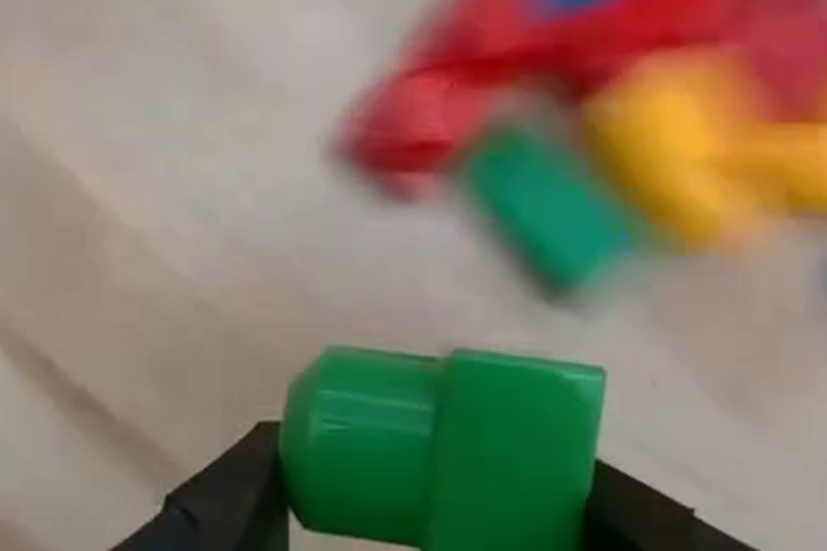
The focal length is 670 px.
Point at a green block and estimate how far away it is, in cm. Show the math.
Pixel: (441, 500)
Opposite edges: (304, 525), (580, 536)
Size in pixels = sqrt((580 - 304)**2 + (536 - 525)**2) = 276 px
Real size ~ 3.4 cm
Depth = focal length * real size / size in pixels = 670 * 3.4 / 276 = 8.3 cm
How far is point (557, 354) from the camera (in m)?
0.221
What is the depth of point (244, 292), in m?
0.205
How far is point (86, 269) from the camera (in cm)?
19.8
